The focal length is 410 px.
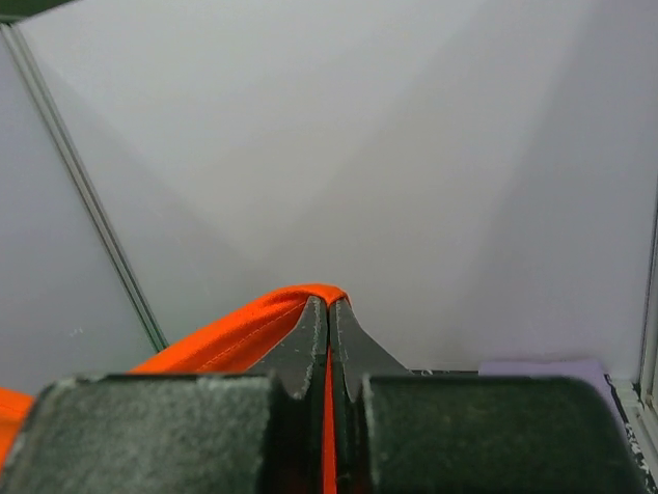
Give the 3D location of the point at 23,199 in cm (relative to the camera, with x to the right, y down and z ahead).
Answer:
(-67.2, -10.4, 89.1)

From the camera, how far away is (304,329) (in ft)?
0.351

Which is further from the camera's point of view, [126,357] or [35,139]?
[126,357]

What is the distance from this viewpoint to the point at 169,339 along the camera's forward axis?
1196mm

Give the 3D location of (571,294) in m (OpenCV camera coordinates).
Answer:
(0.477, 0.093, 0.788)

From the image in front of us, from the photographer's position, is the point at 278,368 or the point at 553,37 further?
the point at 553,37

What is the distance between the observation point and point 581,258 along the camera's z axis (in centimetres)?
75.4

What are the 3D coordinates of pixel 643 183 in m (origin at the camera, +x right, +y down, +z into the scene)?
(0.529, -0.107, 0.670)

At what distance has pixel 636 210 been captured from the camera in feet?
2.269

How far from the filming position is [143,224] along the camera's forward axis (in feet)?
3.350

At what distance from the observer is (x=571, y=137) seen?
0.672 metres

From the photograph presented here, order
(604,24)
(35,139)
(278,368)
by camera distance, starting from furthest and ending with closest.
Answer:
(35,139) > (604,24) > (278,368)

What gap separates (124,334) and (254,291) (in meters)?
0.400

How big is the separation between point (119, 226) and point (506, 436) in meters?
1.161

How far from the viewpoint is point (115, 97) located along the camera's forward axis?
0.883 metres

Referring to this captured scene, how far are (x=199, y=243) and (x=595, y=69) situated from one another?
86.3cm

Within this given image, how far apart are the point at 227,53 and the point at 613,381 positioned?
102.2 centimetres

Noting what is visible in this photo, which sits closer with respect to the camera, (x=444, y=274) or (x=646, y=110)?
(x=646, y=110)

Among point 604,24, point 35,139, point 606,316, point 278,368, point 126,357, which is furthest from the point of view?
point 126,357

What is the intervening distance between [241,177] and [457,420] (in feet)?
2.916

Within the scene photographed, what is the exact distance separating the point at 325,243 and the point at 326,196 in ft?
0.358

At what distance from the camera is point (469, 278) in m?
0.836

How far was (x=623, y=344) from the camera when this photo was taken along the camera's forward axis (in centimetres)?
79.9
